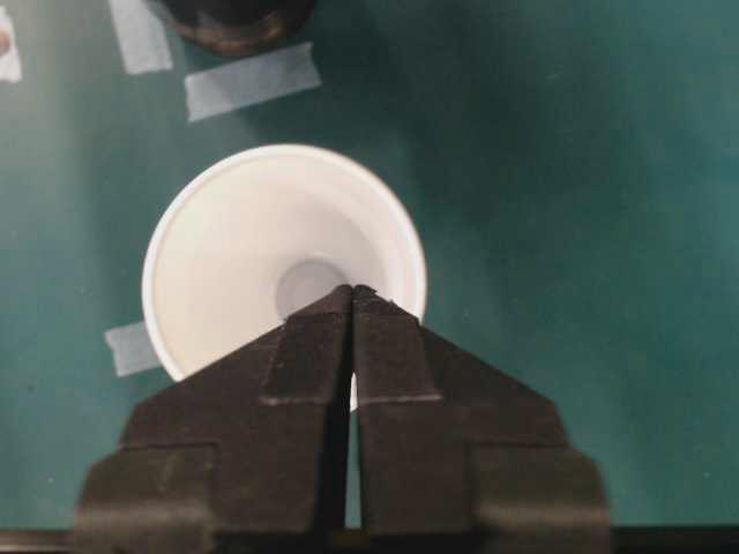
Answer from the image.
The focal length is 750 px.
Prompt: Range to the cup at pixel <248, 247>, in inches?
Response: Somewhere near 10 in.

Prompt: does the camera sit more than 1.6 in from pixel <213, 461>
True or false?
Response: true

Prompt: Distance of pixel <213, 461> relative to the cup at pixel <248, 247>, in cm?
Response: About 18 cm.

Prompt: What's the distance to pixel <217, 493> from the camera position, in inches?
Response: Close to 3 in.

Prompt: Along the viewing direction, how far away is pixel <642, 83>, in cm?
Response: Looks like 28 cm.

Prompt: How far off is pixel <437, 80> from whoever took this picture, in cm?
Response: Around 29 cm.

